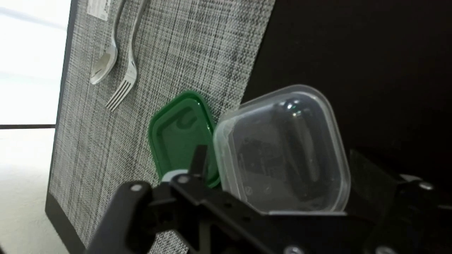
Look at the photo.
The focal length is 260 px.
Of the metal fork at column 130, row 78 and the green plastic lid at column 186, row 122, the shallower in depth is the green plastic lid.
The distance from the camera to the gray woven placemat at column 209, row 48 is 22.6 centimeters.
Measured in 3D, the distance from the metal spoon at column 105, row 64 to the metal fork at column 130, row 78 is 4.8 centimeters.
